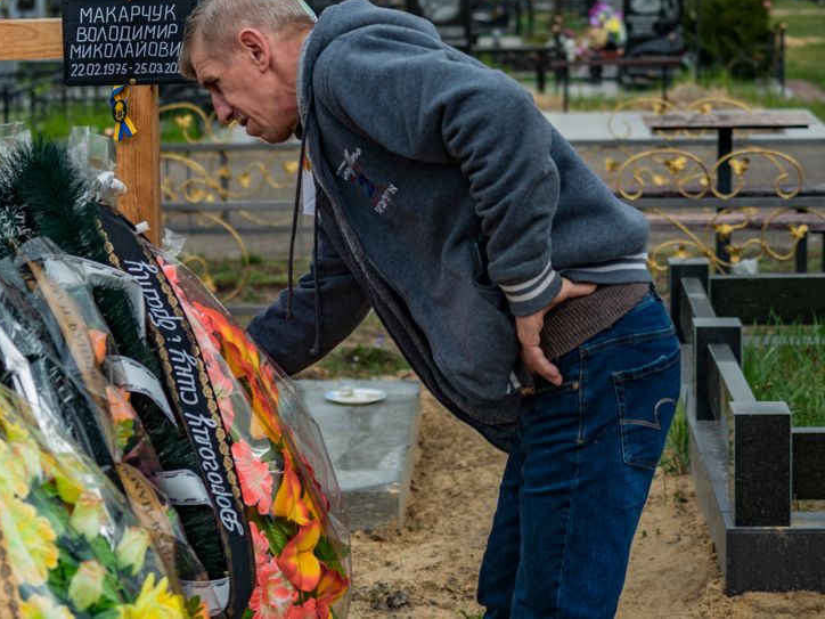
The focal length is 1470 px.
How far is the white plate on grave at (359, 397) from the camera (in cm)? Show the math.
Edges: (324, 396), (386, 396)
Real span ≈ 21.8 cm
Span in the image = 386 − 324 = 62 px
Distance from the camera = focal length × real span ÷ span in the image = 1470 × 21.8 ÷ 62 = 516.9 cm
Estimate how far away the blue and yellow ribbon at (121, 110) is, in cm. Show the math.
Edges: (119, 85), (126, 140)
Real span ≈ 13.3 cm
Span in the image = √((126 − 119)² + (140 − 85)²) = 55 px
Distance from the camera = focal length × real span ÷ span in the image = 1470 × 13.3 ÷ 55 = 355.5 cm
